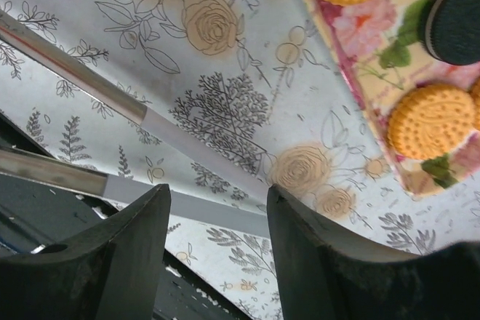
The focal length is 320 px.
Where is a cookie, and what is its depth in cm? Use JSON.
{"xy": [433, 115], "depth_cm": 17.9}
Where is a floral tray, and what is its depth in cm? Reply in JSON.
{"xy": [386, 68], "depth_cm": 17.4}
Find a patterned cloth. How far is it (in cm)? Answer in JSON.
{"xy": [204, 41], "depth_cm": 16.0}
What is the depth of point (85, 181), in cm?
17.7
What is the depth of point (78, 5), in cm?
14.5
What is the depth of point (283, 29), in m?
0.161
